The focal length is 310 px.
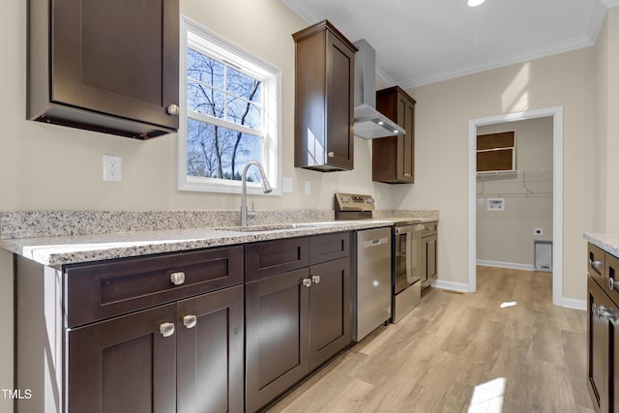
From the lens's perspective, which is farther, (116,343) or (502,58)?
(502,58)

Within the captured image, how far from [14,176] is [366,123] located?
8.53 feet

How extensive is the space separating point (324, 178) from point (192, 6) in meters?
1.69

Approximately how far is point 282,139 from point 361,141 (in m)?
1.48

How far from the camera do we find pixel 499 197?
18.0ft

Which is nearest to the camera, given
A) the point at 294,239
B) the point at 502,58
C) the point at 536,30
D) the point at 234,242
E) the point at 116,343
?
the point at 116,343

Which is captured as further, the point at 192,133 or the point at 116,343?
the point at 192,133

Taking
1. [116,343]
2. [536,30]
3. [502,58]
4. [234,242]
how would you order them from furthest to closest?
[502,58] → [536,30] → [234,242] → [116,343]

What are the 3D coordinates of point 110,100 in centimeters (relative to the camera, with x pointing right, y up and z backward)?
(-75, 40, -118)

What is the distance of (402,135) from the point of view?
3.90m

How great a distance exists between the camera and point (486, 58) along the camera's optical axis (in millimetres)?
3584

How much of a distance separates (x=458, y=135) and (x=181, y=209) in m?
3.51

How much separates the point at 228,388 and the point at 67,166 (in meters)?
1.16

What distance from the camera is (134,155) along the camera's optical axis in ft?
5.10

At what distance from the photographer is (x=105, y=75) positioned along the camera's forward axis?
116 cm

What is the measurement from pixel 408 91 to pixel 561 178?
82.8 inches

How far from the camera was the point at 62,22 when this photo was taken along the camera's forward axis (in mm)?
1062

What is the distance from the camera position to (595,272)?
4.52 ft

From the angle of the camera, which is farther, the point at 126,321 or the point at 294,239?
the point at 294,239

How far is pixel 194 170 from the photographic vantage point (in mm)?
1940

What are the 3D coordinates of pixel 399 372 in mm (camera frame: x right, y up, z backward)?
(562, -1034, -1927)

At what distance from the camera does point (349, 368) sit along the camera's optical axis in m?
1.98

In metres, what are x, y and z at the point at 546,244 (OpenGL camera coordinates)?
(3.85, -0.61, -5.03)
